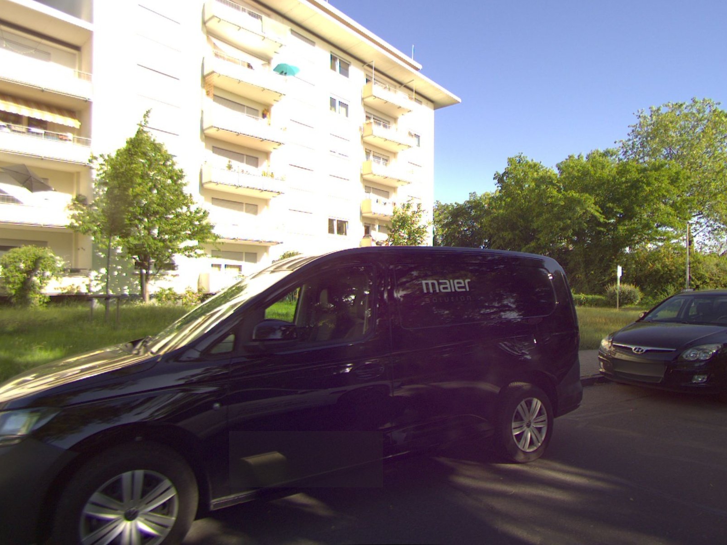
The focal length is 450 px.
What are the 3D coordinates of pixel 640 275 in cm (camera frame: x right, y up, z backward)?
(1921, -22, -2976)

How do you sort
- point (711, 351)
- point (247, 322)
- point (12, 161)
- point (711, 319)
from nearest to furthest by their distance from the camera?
1. point (247, 322)
2. point (711, 351)
3. point (711, 319)
4. point (12, 161)

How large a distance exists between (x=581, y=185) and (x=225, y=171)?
23835 mm

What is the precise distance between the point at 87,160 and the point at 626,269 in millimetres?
32511

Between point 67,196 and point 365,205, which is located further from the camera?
point 365,205

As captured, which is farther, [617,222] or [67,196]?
[617,222]

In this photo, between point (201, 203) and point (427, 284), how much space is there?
770 inches

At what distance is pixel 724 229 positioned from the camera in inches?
1331

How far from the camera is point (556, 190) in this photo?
1191 inches

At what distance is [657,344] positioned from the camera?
5758mm

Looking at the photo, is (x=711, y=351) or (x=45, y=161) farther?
(x=45, y=161)

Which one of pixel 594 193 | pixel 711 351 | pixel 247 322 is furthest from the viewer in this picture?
pixel 594 193

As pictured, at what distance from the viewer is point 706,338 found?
5.46 m

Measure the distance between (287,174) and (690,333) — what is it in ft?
84.5

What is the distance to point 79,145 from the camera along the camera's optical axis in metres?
20.5

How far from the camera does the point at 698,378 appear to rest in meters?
5.33

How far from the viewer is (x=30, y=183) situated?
20208mm

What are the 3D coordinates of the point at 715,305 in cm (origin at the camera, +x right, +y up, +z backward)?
(658, -59, -791)

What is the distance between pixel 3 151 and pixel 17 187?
1621mm

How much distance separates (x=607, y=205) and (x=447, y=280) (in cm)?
3428

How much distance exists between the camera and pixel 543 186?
104ft

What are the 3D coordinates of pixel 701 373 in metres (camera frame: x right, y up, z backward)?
(4.32, -1.24, -5.41)

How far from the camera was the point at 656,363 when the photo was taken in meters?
5.68
